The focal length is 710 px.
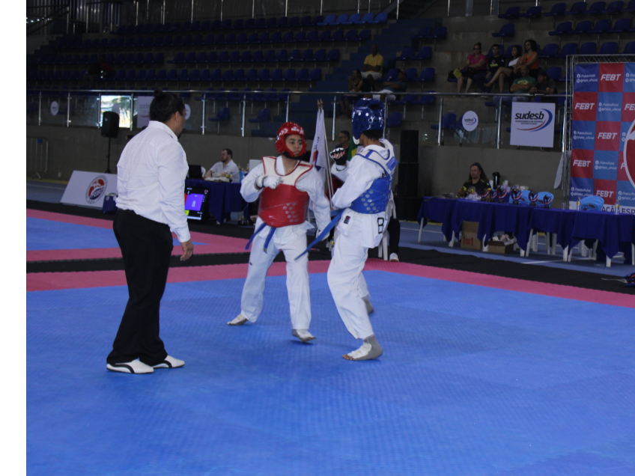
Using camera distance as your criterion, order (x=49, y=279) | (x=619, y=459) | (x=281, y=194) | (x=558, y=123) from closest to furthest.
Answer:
(x=619, y=459) < (x=281, y=194) < (x=49, y=279) < (x=558, y=123)

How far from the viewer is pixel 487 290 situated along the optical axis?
866cm

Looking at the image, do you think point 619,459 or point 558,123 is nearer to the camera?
point 619,459

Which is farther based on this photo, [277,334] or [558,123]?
[558,123]

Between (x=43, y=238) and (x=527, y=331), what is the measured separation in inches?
323

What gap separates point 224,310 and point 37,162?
21738 millimetres

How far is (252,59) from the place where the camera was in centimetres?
2383

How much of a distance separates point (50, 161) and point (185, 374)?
22.9 m

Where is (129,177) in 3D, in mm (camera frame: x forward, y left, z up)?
(4738, 1257, 407)

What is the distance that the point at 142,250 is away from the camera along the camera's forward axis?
4.68 metres

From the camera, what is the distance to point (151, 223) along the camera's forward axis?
4.70 m

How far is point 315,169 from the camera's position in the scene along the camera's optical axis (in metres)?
6.15

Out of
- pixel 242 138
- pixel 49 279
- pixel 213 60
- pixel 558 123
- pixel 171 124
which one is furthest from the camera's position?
pixel 213 60

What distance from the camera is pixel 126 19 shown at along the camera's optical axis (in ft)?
101

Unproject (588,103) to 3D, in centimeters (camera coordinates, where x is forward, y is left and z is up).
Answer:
(1316, -504, 250)

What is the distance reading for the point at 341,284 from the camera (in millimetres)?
5378

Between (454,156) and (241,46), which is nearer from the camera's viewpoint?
(454,156)

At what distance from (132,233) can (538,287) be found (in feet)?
19.3

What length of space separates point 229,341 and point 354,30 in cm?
1803

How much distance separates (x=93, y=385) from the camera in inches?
177

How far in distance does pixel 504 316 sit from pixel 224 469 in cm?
459

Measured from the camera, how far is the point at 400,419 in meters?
4.13

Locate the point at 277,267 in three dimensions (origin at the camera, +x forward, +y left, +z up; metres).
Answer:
(9.87, 0.56, -0.41)
